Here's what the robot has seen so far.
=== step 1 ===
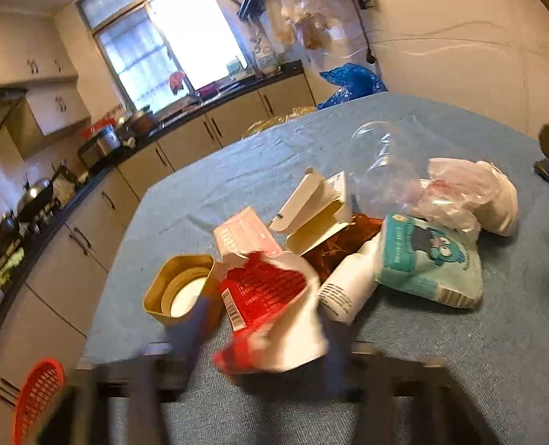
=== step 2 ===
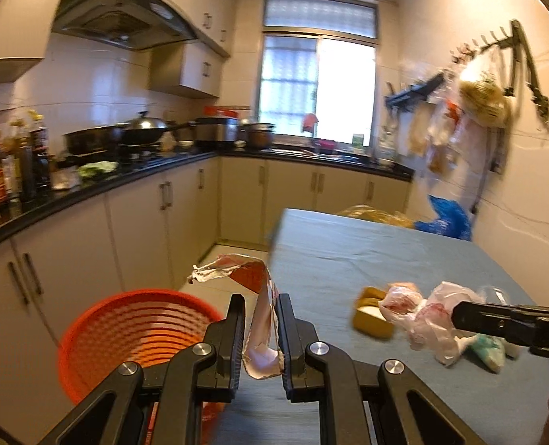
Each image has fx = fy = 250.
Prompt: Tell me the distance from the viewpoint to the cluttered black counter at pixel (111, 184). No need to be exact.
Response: 28 inches

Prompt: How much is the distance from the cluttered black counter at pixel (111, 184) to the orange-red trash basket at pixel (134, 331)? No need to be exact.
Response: 25 inches

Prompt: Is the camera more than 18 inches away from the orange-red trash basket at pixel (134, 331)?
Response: No

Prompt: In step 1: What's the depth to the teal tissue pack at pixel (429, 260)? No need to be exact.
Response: 5 inches

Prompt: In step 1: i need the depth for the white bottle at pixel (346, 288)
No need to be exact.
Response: 5 inches

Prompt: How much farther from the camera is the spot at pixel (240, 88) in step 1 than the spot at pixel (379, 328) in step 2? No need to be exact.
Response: 47 inches

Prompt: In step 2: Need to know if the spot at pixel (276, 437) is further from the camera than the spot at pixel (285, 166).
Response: No

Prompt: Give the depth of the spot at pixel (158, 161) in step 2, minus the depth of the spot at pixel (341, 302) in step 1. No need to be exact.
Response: 36 inches

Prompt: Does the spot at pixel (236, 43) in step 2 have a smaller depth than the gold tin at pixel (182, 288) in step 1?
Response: No

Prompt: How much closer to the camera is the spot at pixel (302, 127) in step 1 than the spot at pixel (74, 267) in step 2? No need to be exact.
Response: 3 inches

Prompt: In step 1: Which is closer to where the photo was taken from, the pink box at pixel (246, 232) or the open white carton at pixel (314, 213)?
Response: The open white carton

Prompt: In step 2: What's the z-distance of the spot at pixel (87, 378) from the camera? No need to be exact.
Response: 7 inches

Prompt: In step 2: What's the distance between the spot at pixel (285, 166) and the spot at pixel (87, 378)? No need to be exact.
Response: 66 inches

